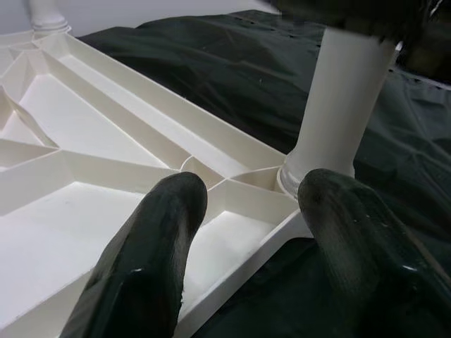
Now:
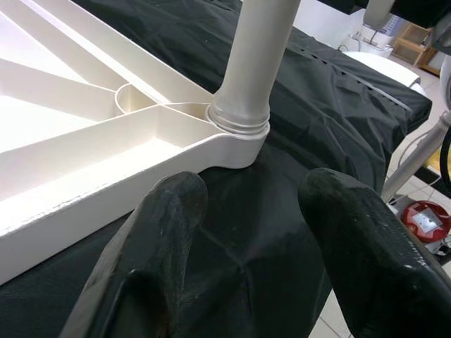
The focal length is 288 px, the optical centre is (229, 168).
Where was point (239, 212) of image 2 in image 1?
[333, 304]
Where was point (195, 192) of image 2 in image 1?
on the gripper
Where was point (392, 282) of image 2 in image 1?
on the gripper
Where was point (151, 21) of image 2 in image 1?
[201, 67]
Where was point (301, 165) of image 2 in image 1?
hidden
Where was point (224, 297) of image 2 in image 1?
out of view
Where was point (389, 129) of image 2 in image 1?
out of view
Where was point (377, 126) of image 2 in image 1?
out of view
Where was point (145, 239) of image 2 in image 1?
on the gripper
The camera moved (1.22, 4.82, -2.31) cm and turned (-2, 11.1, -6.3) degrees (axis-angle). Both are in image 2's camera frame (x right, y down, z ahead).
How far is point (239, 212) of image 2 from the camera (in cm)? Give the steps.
Match in image 1: (333, 304)
Lens distortion: small
Without the rotation = (333, 304) rotated by (2, -11.1, 6.3) degrees = (259, 293)
Shift in y = 293 - 212 = 81 px
Pixels from centre = 293 - 168 = 125 px
Depth = (focal length * move down - pixels from centre * move ahead) / shift = (288 * 4.82 - 125 * (-2.31)) / 81 = (1388.16 - (-288.75)) / 81 = 1676.91 / 81 = 20.7 cm
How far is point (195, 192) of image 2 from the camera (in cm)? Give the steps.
Match in image 1: it moves with the camera, so can't triangulate
Depth by eye ≈ 9.3 cm
